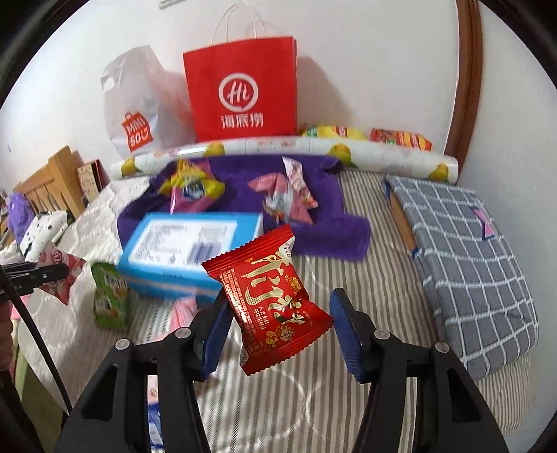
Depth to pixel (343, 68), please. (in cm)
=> Maybe 39.4cm.
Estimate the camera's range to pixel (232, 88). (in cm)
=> Roughly 34.8cm.
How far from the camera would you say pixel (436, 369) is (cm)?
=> I'd estimate 4.8cm.
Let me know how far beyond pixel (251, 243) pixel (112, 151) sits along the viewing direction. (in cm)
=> By about 45.7cm.
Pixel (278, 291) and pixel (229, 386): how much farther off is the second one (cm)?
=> 5.2cm more distance.
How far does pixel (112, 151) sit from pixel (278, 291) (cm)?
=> Straight line: 87.2cm.
